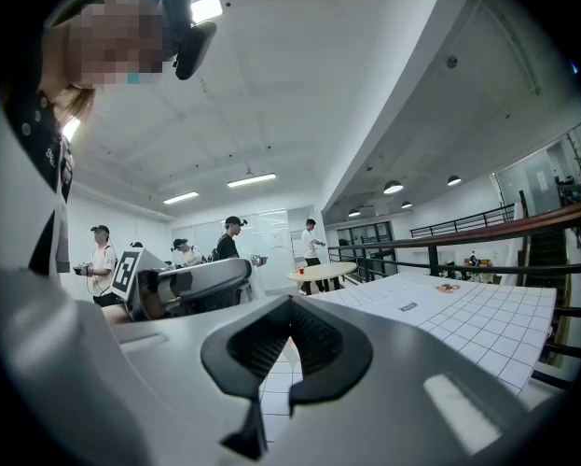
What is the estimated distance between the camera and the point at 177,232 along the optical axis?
14.470ft

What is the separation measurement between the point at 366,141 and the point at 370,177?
159.07 inches

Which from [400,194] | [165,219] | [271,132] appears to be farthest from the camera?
[400,194]

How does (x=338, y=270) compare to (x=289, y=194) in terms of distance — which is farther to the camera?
(x=289, y=194)

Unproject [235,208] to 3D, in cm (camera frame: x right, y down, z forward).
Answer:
(-180.6, -79.1, 440.0)

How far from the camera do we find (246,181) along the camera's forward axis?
3.142 metres

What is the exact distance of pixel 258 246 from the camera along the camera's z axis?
429.5 cm

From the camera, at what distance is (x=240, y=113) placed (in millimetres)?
2154

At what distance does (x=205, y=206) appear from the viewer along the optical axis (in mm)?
4454

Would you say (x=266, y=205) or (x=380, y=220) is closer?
(x=266, y=205)

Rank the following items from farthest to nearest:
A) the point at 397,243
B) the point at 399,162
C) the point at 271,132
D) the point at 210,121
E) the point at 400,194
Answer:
the point at 400,194 → the point at 399,162 → the point at 271,132 → the point at 210,121 → the point at 397,243

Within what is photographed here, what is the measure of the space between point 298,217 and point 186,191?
4133 millimetres

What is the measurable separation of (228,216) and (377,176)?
546.0 centimetres

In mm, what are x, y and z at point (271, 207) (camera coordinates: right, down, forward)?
(-588, -793, 4356)

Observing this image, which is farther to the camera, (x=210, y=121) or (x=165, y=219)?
(x=165, y=219)

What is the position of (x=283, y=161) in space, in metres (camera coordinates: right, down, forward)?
(-0.215, -2.067, 3.766)

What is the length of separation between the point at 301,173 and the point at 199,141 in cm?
309.9

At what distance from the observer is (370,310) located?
1.807 feet

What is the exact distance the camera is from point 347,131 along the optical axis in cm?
165.6

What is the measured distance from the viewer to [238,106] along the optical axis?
200.0 cm

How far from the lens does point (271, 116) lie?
7.724 ft

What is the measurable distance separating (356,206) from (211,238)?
19.315ft

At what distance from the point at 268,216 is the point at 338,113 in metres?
3.293
